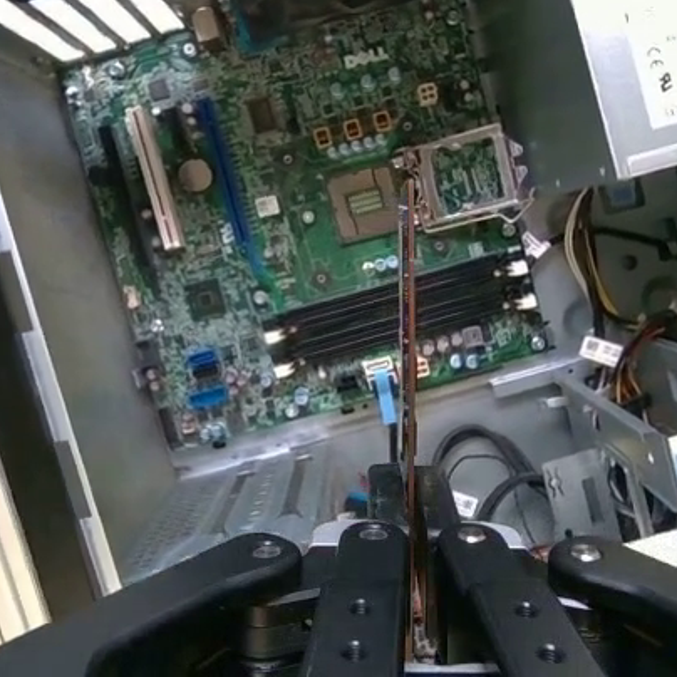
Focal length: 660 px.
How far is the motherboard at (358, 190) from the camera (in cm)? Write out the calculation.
Actual size ~ 24.8 cm
Endpoints: (109, 252), (517, 151)
Size in pixels = sqrt((517 - 109)**2 + (252 - 151)**2) = 420 px
Depth = focal length * actual size / size in pixels = 660 * 24.8 / 420 = 39.0 cm
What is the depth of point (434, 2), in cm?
39.2
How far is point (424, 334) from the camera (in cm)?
40.0
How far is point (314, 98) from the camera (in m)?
0.396
